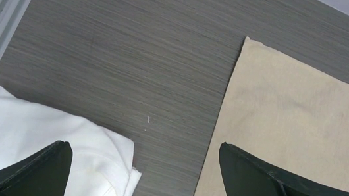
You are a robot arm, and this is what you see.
The left-right offset of the napkin at (295, 122) with respect to the end effector is 27 cm right.
To reach the white cloth at (18, 135), the hand has to go left.
The axial distance from the jaws to the napkin at (295, 122) is 21 cm.
The white cloth at (18, 135) lies ahead of the gripper tips, along the gripper axis, by 11 cm.
